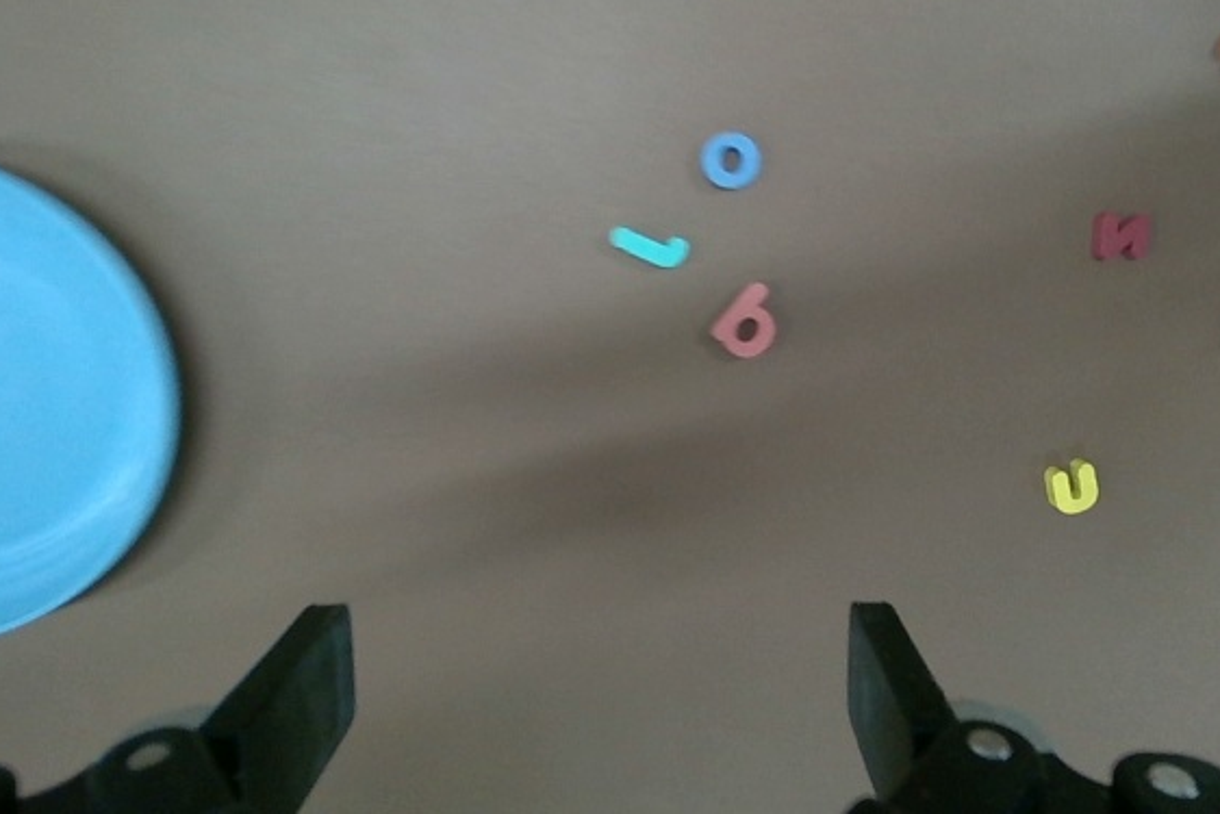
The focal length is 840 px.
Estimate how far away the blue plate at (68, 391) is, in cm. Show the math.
Physical size: about 16.0 cm
Edge pixels: (67, 209), (67, 602)
Size in pixels = 602 - 209 = 393 px
Distance = focal length * physical size / size in pixels = 840 * 16.0 / 393 = 34.2 cm
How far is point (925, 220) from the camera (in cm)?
39.4
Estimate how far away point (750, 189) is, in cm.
38.0
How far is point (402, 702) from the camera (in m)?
0.386
